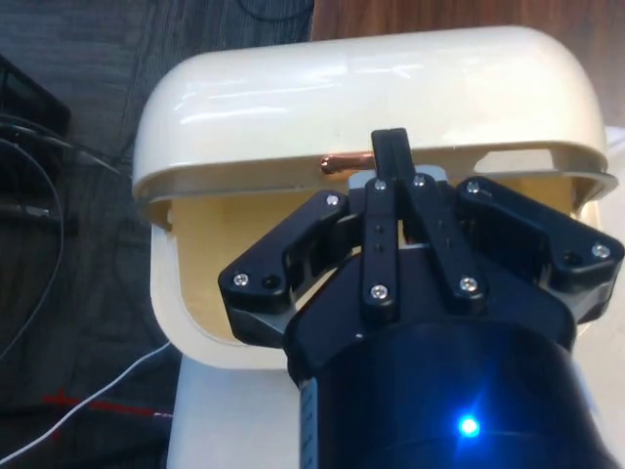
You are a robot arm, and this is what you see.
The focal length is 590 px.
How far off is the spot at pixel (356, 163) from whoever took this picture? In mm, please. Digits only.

347

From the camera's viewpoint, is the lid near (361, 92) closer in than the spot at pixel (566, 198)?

Yep.

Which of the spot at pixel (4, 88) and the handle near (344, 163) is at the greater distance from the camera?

spot at pixel (4, 88)

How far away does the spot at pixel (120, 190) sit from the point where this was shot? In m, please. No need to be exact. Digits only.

1.51

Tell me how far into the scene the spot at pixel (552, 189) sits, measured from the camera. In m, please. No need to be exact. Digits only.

0.43

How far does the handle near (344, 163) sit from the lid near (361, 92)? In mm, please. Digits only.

46

